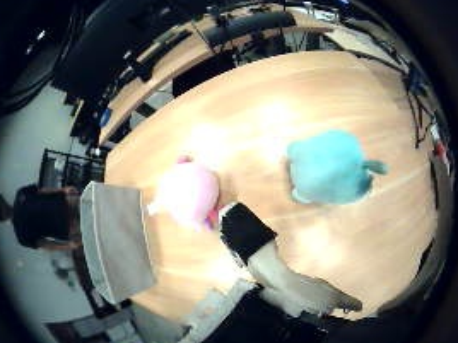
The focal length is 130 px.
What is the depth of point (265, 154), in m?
0.245
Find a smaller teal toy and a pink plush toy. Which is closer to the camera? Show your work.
Smaller teal toy: pixel (330, 169), depth ≈ 12.4 cm
Pink plush toy: pixel (187, 193), depth ≈ 20.8 cm
Compare the depths: 12.4 < 20.8
Answer: smaller teal toy
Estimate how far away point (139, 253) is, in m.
0.319
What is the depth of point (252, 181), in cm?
25.2
